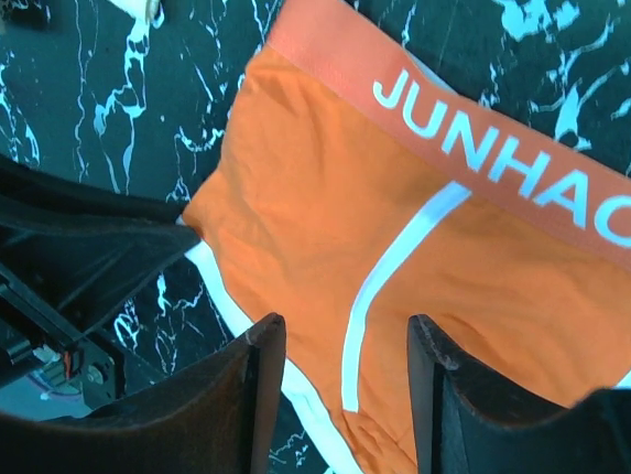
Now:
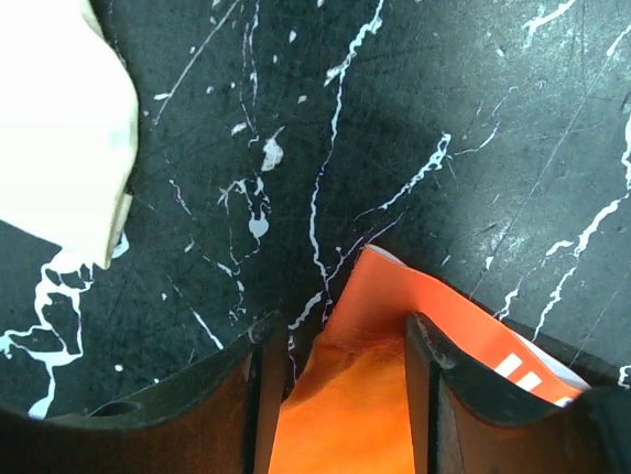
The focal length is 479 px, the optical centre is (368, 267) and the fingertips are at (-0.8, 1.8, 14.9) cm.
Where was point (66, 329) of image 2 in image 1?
[138, 87]
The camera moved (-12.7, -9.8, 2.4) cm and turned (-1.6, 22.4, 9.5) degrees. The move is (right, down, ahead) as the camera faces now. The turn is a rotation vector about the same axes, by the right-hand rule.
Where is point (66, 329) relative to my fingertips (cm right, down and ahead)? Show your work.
In image 1: (138, 87)
Lens distortion: small
Without the rotation = (138, 87) rotated by (1.6, -22.4, -9.5) degrees = (-215, 77)
Parallax in x = -215 − 66 = -281 px
Pixels from centre = -215 − 368 = -583 px
Depth = (focal length × move right − pixels from centre × move ahead) ÷ parallax = (479 × (-12.7) − (-583) × 2.4) ÷ (-281) = (-6083.3 − (-1399.2)) ÷ (-281) = -4684.1 ÷ (-281) = 16.7 cm
Right of the camera ≈ -10.7 cm
Down from the camera ≈ 2.2 cm
From the fingertips = (right, down, depth) − fingertips = (-10.7, 2.2, 16.7) − (-0.8, 1.8, 14.9) = (-9.9, 0.4, 1.8) cm
Would closing now pinch that exact spot? no
